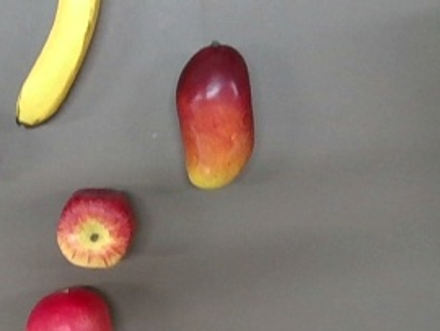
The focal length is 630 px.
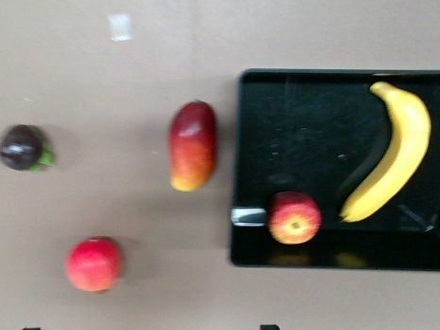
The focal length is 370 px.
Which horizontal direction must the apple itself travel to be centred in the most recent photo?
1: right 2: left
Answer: 2
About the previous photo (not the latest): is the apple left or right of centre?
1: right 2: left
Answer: 2
